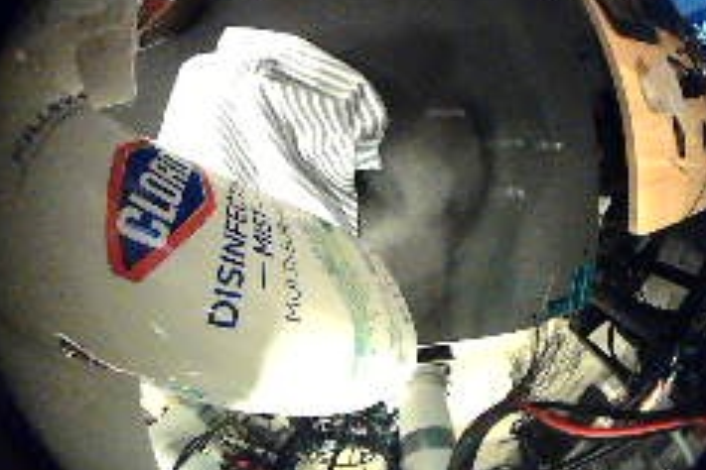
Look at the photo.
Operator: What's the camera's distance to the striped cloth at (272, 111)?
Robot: Roughly 19.7 cm from the viewpoint.
